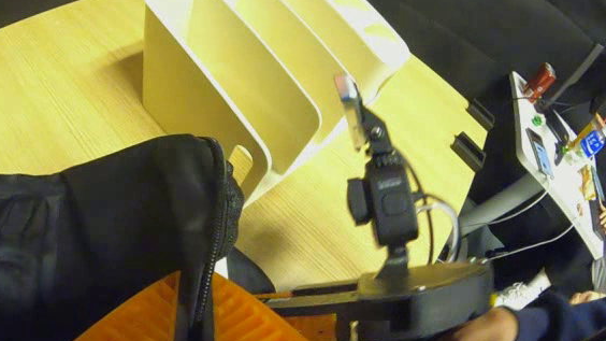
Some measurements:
I want to know how far the wooden table located at (22, 87) is from the camera.
1. 35.8 cm
2. 76.6 cm
=> 1. 35.8 cm
Which object lies further away from the lens, pixel (32, 151) or pixel (160, 316)?
1. pixel (32, 151)
2. pixel (160, 316)
=> 1. pixel (32, 151)
Pixel (88, 71) is how far from the camera?
1. 41.1 cm
2. 59.8 cm
=> 1. 41.1 cm
Depth of pixel (57, 67) from the viewer?
1. 13.4 cm
2. 23.0 cm
3. 39.5 cm
4. 67.8 cm
=> 3. 39.5 cm
Answer this for the image: pixel (218, 315) closer to the camera than pixel (49, 87)?
1. Yes
2. No
=> 1. Yes
Camera-to-pixel (240, 334) range?
1. 4.4 cm
2. 9.6 cm
3. 2.0 cm
=> 2. 9.6 cm
How far would I have to move to get from the wooden table located at (22, 87) to pixel (32, 151) in a straight line?
1. 13.8 cm
2. 25.5 cm
=> 1. 13.8 cm
